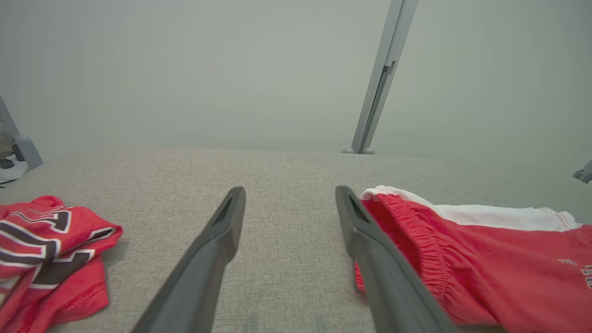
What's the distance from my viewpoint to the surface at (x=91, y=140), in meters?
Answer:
approx. 0.620 m
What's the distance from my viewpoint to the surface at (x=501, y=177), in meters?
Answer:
approx. 0.410 m
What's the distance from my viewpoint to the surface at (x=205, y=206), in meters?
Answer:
approx. 0.253 m
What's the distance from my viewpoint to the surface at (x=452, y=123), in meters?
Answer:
approx. 0.729 m
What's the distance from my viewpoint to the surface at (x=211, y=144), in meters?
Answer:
approx. 0.668 m
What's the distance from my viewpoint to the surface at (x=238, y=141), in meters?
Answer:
approx. 0.676 m
